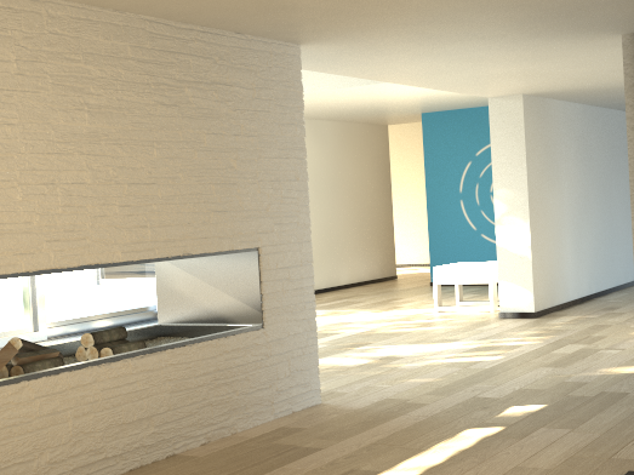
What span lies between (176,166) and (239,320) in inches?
39.6

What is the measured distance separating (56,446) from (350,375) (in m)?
2.91

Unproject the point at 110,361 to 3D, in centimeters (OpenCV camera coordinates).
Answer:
(-86, 52, 446)

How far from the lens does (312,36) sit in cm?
558

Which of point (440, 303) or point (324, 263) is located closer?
point (440, 303)

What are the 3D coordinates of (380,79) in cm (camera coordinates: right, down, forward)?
(45, -112, 763)

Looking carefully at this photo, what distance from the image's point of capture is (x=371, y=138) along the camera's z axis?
48.8ft

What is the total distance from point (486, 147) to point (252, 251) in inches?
323

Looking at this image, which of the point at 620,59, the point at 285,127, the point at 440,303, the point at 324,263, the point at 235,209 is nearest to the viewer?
the point at 235,209

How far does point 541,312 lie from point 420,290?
148 inches

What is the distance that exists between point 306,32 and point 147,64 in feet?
3.37

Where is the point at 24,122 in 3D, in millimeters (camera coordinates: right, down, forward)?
(-1119, -439, 4089)

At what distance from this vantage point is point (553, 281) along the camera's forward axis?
32.3 feet

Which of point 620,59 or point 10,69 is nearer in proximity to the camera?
point 10,69

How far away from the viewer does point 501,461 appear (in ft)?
14.3

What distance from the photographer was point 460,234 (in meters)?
13.4

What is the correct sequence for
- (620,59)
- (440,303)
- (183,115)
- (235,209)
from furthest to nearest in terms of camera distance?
(440,303)
(620,59)
(235,209)
(183,115)

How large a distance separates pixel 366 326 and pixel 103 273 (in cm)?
282

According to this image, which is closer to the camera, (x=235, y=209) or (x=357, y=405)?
(x=235, y=209)

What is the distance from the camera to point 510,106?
370 inches

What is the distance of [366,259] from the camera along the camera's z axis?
14.6m

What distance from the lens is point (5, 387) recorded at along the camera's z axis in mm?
3954

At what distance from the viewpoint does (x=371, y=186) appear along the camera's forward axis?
584 inches
